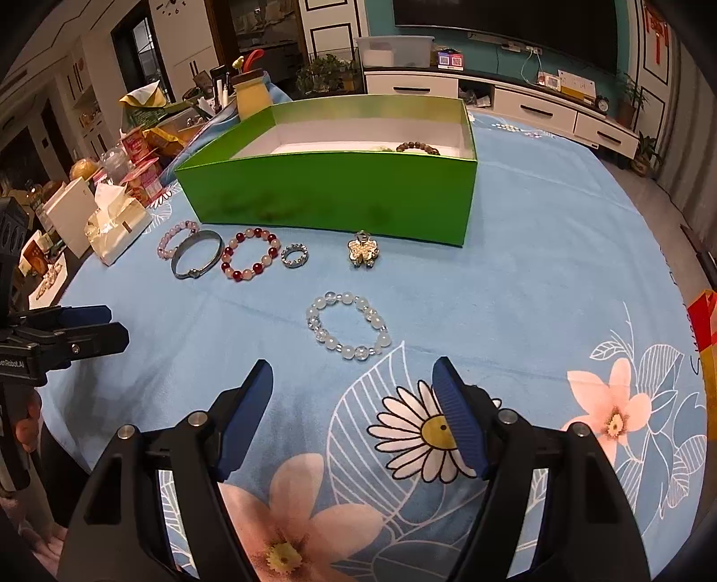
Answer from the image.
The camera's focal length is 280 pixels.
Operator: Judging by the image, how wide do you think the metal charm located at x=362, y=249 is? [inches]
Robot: Something like 0.9 in.
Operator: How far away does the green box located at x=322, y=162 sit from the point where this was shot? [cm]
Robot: I'd say 17.7 cm.
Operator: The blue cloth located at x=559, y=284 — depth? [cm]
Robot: Close to 16.9 cm.
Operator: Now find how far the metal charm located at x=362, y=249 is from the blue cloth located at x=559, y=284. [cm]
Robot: They're about 15.5 cm apart.
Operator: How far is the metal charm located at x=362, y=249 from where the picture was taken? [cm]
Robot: Around 19.5 cm.
